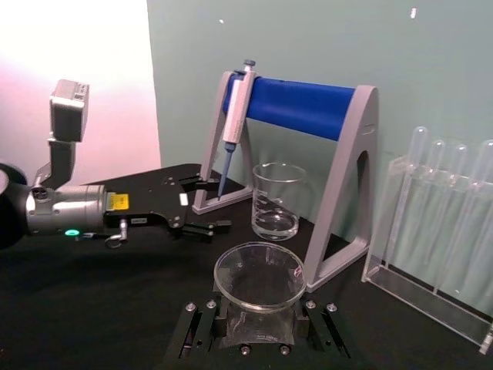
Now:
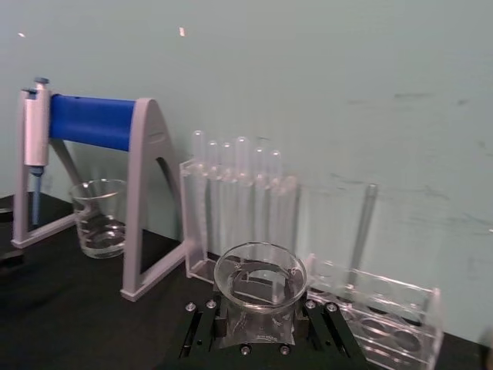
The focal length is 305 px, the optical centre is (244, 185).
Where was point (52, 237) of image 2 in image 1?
[222, 209]
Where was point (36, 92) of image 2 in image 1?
[245, 73]
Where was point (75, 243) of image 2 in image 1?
[247, 219]
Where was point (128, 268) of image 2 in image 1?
[311, 258]
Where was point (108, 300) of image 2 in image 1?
hidden
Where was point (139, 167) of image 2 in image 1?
[348, 158]
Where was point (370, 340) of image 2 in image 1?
out of view
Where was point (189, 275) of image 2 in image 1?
[363, 279]
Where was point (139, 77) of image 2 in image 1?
[342, 64]
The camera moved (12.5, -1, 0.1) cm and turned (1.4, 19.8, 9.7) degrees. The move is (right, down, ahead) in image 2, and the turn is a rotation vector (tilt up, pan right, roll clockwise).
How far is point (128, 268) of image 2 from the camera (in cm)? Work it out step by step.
Match in image 1: (311, 258)
Lens distortion: small
With the camera's turn undone = (311, 258) rotated by (-1.4, -19.8, -9.7) degrees = (217, 261)
Disparity in x = 217 - 128 = 89 px
Pixels from centre = 217 - 244 = -27 px
Depth = (focal length * move right - pixels from centre * move ahead) / disparity = (305 * 12.5 - (-27) * 0.1) / 89 = (3812.5 - (-2.7)) / 89 = 3815.2 / 89 = 42.9 cm
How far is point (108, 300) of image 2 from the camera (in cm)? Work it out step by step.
Match in image 1: hidden, so can't triangulate
Estimated depth ~ 42.8 cm
